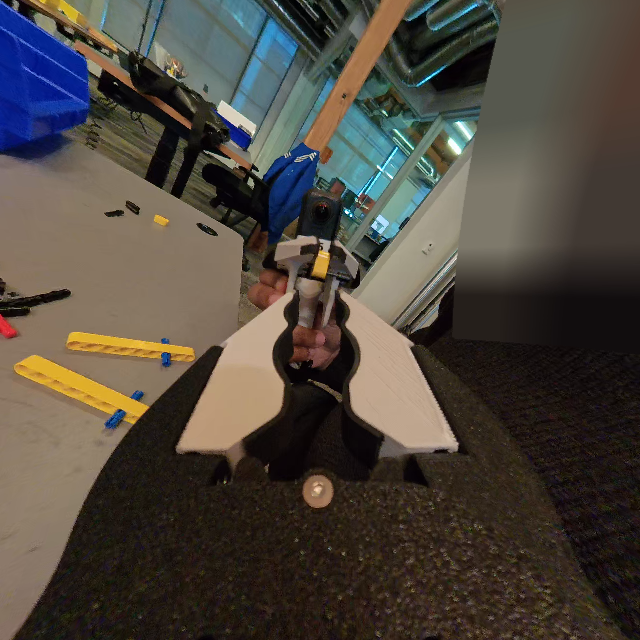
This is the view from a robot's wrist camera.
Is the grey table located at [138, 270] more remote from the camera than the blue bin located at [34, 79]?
no

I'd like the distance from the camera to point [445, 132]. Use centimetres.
around 359.5 centimetres

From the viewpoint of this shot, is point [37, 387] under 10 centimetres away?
no

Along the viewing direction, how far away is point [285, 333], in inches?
around 4.0 inches

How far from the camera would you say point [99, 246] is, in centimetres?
around 24.4 centimetres

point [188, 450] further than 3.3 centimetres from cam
yes

